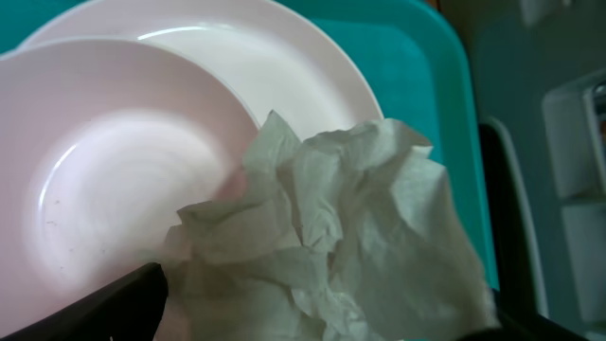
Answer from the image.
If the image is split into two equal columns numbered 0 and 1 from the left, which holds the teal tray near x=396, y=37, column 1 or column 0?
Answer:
column 1
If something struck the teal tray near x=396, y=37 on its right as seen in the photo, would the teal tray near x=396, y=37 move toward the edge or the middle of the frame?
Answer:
the middle
